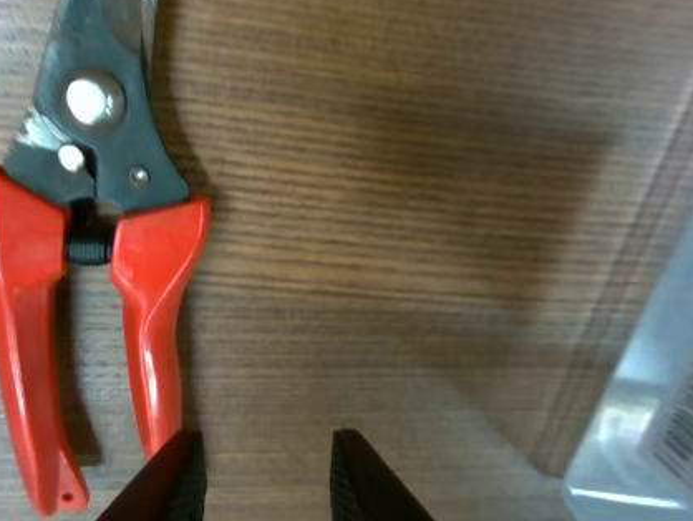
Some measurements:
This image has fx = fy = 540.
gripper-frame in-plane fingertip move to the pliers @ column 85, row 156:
1.6 inches to the left / 1.6 inches up
